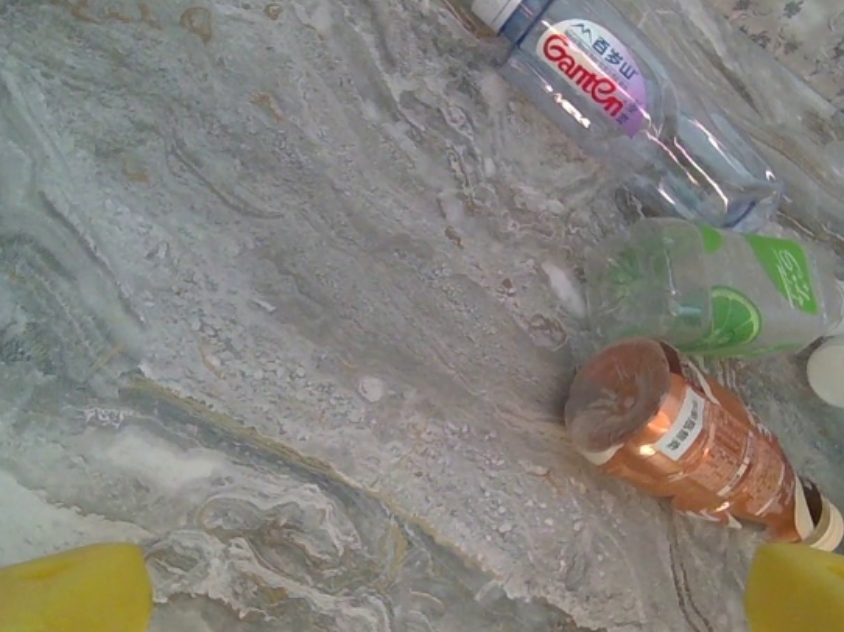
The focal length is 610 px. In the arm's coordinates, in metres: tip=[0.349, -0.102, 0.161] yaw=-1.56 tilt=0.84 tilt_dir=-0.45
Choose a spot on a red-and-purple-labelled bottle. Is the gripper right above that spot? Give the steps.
Red-and-purple-labelled bottle: at (601, 77)
Spot straight below the gripper: (266, 549)
Error right in the image ≈ 0.124 m
Error up in the image ≈ 0.206 m
Image right, in the arm's axes = (cos(yaw), sin(yaw)) = (cos(-1.56), sin(-1.56)) = (0.011, -1.000)
Image up, in the arm's axes = (-sin(yaw), cos(yaw)) = (1.000, 0.011)
Move = error right · image right + error up · image up = 0.124 · (0.011, -1.000) + 0.206 · (1.000, 0.011) = (0.207, -0.122) m
Target = tip + move = (0.349, -0.102) + (0.207, -0.122) = (0.556, -0.224) m
Length of the move = √(0.207² + (-0.122)²) = 0.240 m
Lined up (within 0.02 m)? 0.240 ≥ 0.02, so no
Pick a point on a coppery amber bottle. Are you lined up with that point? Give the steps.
Coppery amber bottle: at (679, 435)
Spot straight below the gripper: (266, 549)
Error right in the image ≈ 0.137 m
Error up in the image ≈ 0.042 m
Image right, in the arm's axes = (cos(yaw), sin(yaw)) = (cos(-1.56), sin(-1.56)) = (0.011, -1.000)
Image up, in the arm's axes = (-sin(yaw), cos(yaw)) = (1.000, 0.011)
Move = error right · image right + error up · image up = 0.137 · (0.011, -1.000) + 0.042 · (1.000, 0.011) = (0.044, -0.137) m
Target = tip + move = (0.349, -0.102) + (0.044, -0.137) = (0.393, -0.239) m
Length of the move = √(0.044² + (-0.137)²) = 0.144 m
Lined up (within 0.02 m)? 0.144 ≥ 0.02, so no
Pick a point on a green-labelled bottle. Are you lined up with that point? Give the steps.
Green-labelled bottle: at (718, 287)
Spot straight below the gripper: (266, 549)
Error right in the image ≈ 0.172 m
Error up in the image ≈ 0.108 m
Image right, in the arm's axes = (cos(yaw), sin(yaw)) = (cos(-1.56), sin(-1.56)) = (0.011, -1.000)
Image up, in the arm's axes = (-sin(yaw), cos(yaw)) = (1.000, 0.011)
Move = error right · image right + error up · image up = 0.172 · (0.011, -1.000) + 0.108 · (1.000, 0.011) = (0.110, -0.171) m
Target = tip + move = (0.349, -0.102) + (0.110, -0.171) = (0.459, -0.273) m
Length of the move = √(0.110² + (-0.171)²) = 0.203 m
Lined up (within 0.02 m)? 0.203 ≥ 0.02, so no
